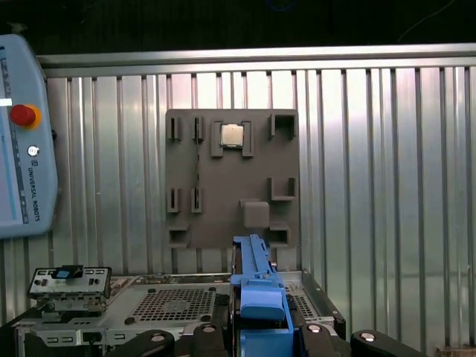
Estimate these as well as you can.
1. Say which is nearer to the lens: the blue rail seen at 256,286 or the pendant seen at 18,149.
blue rail
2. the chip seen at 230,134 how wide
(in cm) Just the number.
3
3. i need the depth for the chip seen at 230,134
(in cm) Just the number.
45
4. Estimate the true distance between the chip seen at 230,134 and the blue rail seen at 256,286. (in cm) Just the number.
34
